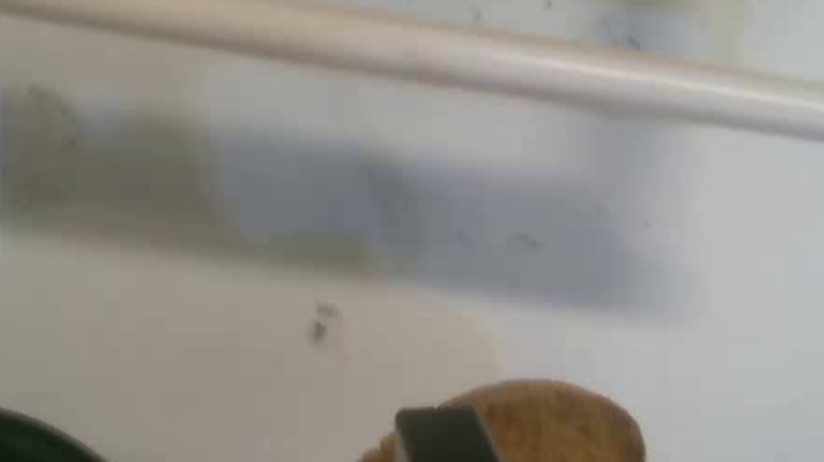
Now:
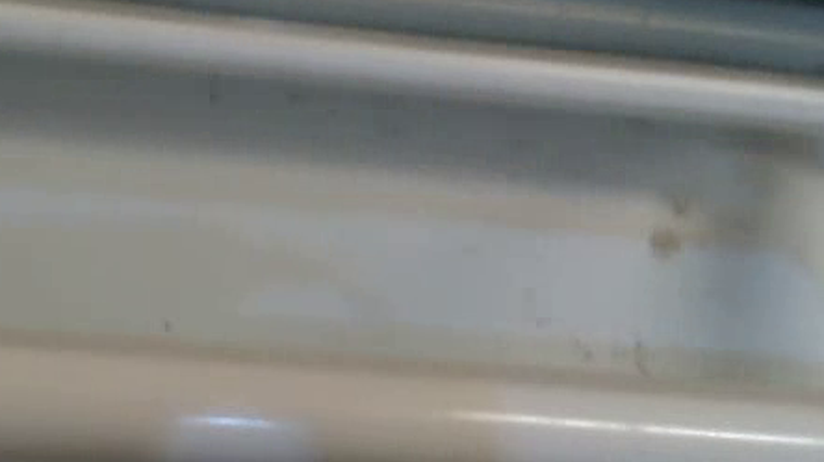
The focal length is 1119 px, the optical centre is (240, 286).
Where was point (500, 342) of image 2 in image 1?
out of view
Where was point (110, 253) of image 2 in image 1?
out of view
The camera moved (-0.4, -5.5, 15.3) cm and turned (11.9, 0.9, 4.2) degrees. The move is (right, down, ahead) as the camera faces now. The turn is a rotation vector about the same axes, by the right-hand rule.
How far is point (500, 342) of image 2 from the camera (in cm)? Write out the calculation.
Match in image 1: out of view, so can't triangulate
Depth ≈ 34.3 cm
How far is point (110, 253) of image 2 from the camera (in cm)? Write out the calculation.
Match in image 1: out of view, so can't triangulate
Depth ≈ 34.5 cm
